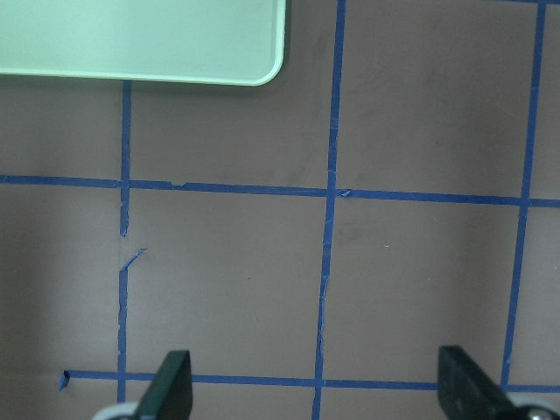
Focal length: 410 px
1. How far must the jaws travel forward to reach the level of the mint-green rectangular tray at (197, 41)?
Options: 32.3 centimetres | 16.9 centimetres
32.3 centimetres
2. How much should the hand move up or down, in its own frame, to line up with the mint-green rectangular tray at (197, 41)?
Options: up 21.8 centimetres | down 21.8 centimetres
up 21.8 centimetres
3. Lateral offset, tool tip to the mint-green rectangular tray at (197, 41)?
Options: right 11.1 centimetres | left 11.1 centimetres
left 11.1 centimetres
